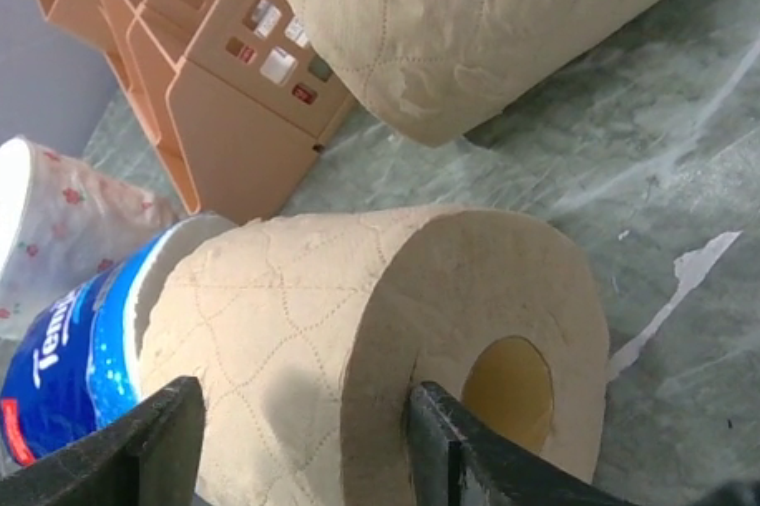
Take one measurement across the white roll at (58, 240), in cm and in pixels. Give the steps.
True span ≈ 9.9 cm
Edge pixels: (15, 339), (90, 169)
Span in the image = √((90 - 15)² + (339 - 169)²) = 186 px
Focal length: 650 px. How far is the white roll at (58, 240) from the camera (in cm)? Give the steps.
Depth = focal length · true span / span in the image = 650 · 9.9 / 186 = 34.6 cm
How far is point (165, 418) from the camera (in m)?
0.113
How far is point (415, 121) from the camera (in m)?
0.231
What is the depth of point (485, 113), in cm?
24.0
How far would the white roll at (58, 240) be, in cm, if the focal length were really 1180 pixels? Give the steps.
Depth = focal length · true span / span in the image = 1180 · 9.9 / 186 = 62.8 cm
